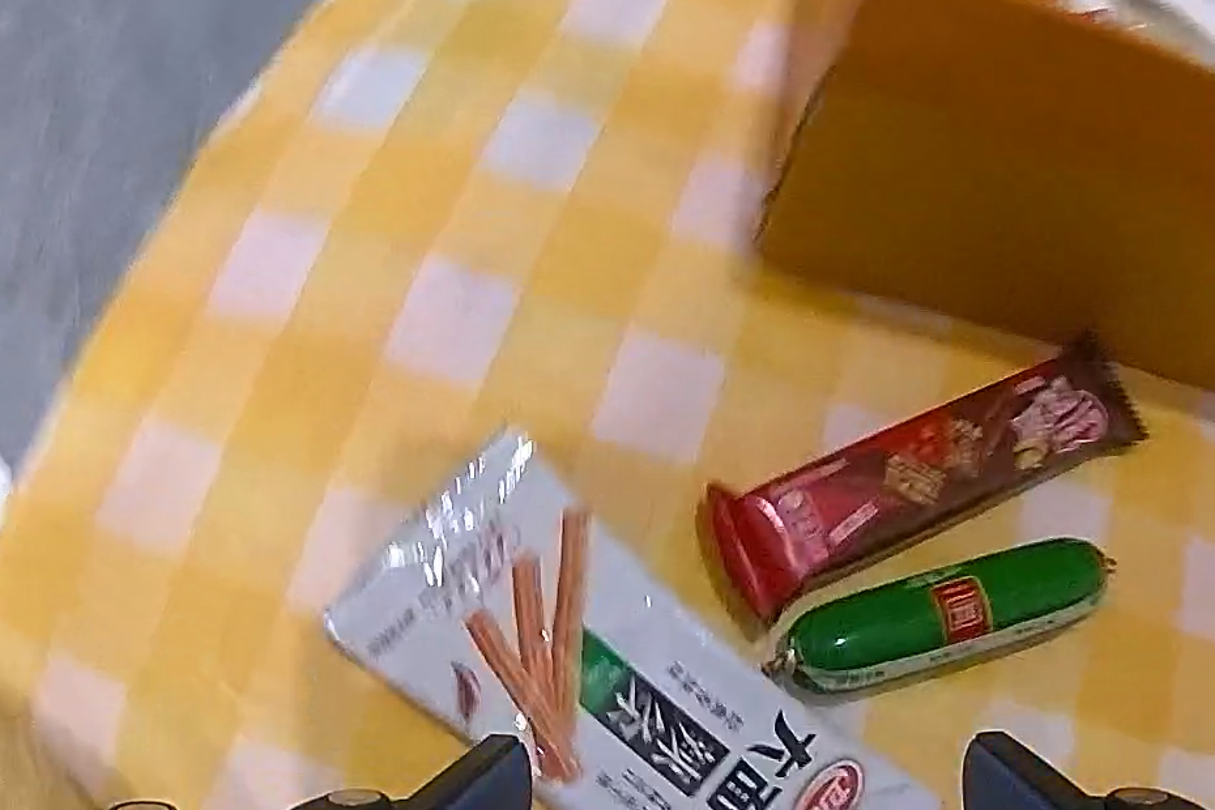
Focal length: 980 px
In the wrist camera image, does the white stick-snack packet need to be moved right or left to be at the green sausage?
right

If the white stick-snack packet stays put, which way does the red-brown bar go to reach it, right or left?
left

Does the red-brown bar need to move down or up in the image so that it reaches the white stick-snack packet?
down

